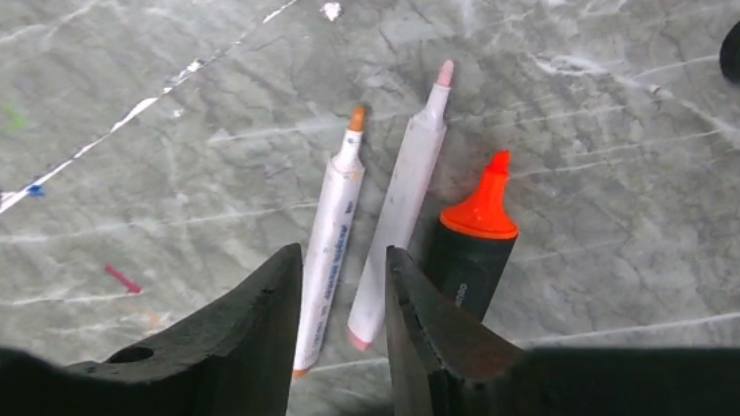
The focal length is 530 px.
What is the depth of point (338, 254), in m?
0.183
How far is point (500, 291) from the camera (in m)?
0.203
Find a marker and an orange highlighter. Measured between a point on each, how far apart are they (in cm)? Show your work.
Marker: at (426, 128), depth ≈ 16.9 cm
Orange highlighter: at (474, 239), depth ≈ 17.5 cm
Gap in the image plane ≈ 3.9 cm
Depth gap = 17.5 − 16.9 = 0.6 cm
Total distance = √(gap in the image plane² + depth gap²) = √(3.9² + 0.6²) = 3.9 cm
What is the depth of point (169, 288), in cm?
20.7
